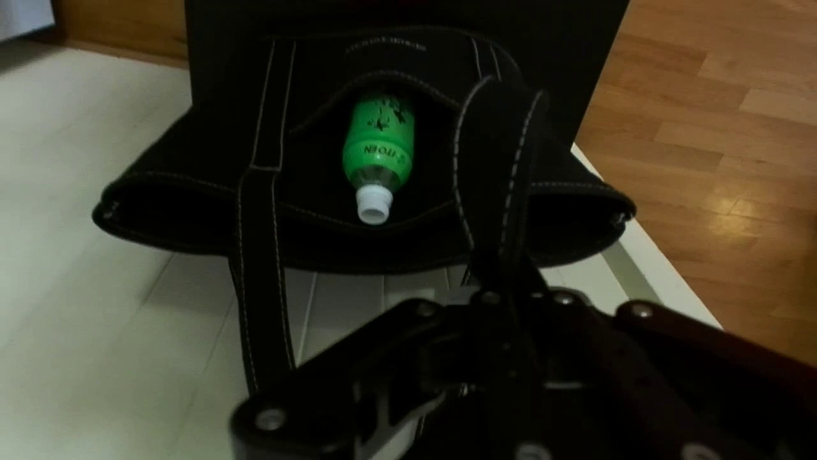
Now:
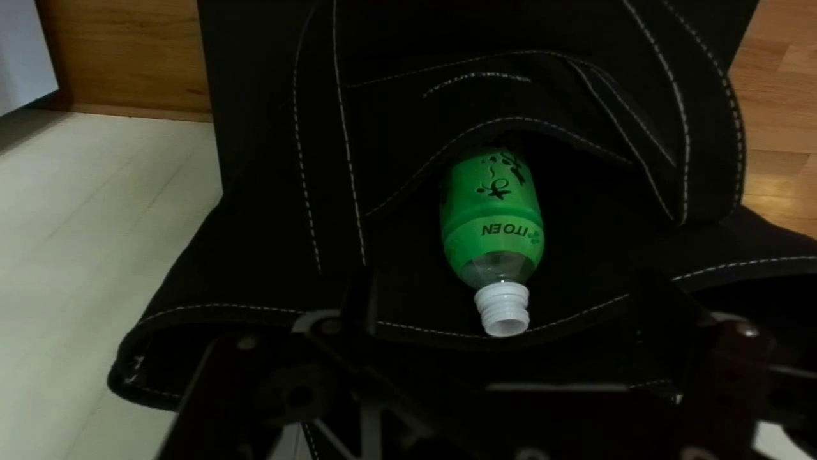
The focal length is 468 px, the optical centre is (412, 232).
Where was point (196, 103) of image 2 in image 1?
[179, 50]
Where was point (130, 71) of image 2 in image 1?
[121, 13]
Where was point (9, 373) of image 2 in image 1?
[12, 239]
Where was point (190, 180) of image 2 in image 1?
[169, 115]
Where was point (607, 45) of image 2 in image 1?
[509, 33]
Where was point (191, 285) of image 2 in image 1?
[159, 164]
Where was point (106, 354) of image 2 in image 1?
[89, 235]
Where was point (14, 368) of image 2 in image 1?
[16, 236]
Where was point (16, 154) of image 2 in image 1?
[13, 76]
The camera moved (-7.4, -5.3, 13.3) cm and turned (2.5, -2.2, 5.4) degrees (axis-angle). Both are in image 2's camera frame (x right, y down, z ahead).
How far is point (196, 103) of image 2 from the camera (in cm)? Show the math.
Match in image 1: (179, 50)
Lens distortion: small
Corrected for the turn = (179, 50) rotated by (-2.5, 2.2, -5.4) degrees = (190, 97)
Shift in x = 190 − 196 = -6 px, too small to triangulate
Estimated depth ≈ 96.4 cm
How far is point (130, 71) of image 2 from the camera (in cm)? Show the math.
Match in image 1: (121, 13)
Lens distortion: small
Corrected for the turn = (121, 13) rotated by (-2.5, 2.2, -5.4) degrees = (133, 68)
Shift in x = 133 − 130 = 3 px, too small to triangulate
Estimated depth ≈ 92.4 cm
